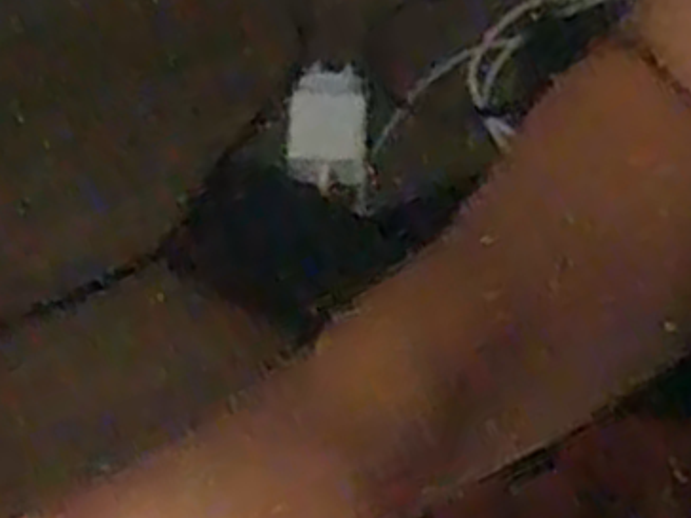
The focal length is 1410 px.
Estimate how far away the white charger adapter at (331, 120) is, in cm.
76.9
